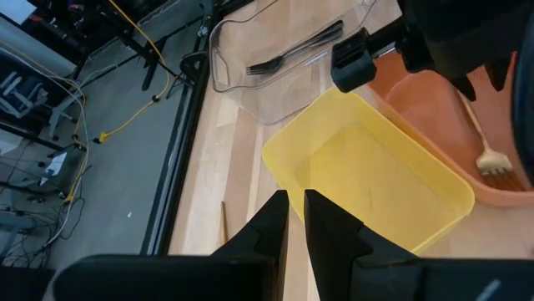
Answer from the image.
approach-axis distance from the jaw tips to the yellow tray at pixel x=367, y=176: 0.191 m
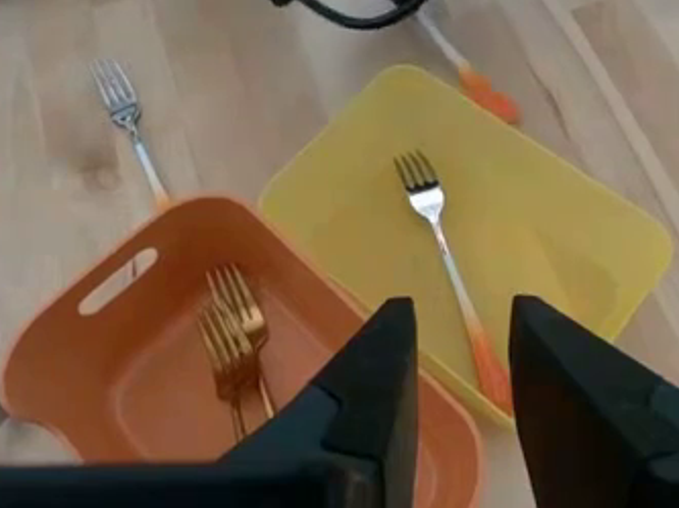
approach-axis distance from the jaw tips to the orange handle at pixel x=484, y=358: 0.222 m
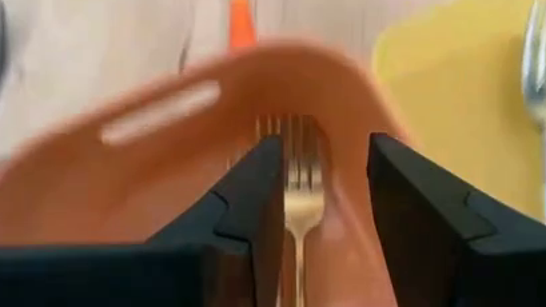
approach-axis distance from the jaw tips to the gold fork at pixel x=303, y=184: 0.074 m
